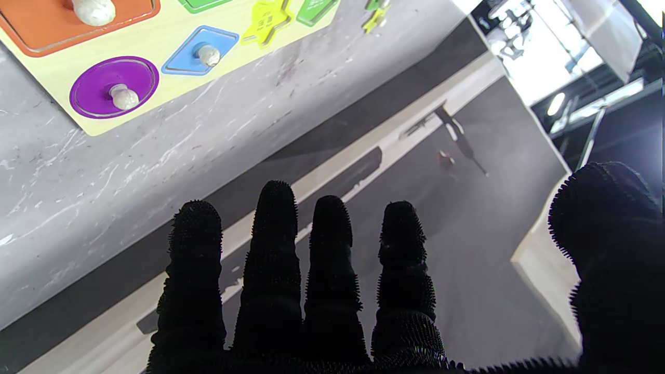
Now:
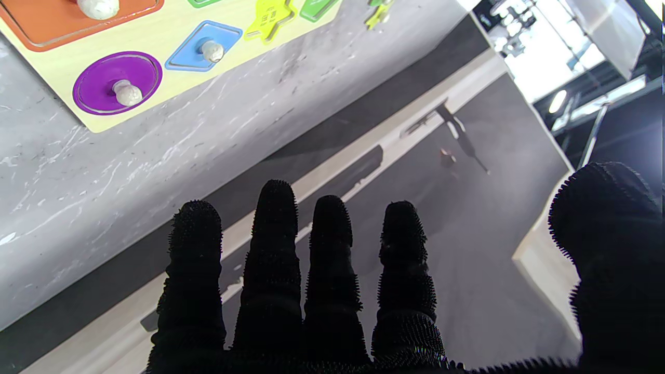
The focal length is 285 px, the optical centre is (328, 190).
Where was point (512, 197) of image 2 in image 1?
[510, 199]
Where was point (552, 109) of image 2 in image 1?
[550, 111]
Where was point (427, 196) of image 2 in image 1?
[426, 197]
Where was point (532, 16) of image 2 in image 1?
[530, 20]
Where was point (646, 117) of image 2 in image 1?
[644, 120]
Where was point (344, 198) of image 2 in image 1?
[343, 199]
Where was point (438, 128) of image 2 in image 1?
[436, 130]
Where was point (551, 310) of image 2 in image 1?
[549, 312]
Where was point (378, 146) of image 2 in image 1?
[377, 148]
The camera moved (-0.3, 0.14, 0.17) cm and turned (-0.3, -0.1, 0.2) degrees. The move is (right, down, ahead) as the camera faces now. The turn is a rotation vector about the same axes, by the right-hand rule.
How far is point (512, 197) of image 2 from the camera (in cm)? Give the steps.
Match in image 1: (510, 199)
Lens distortion: small
Corrected for the turn = (510, 199) rotated by (0.3, 0.1, -0.2) degrees = (511, 197)
Disparity in x = 511 - 512 = -1 px, too small to triangulate
Estimated depth ~ 88.7 cm
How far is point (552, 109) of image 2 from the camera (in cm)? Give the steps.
Match in image 1: (550, 111)
Lens distortion: small
Corrected for the turn = (550, 111) rotated by (0.3, 0.1, -0.2) degrees = (551, 109)
Disparity in x = 551 - 552 = -1 px, too small to triangulate
Estimated depth ~ 350.2 cm
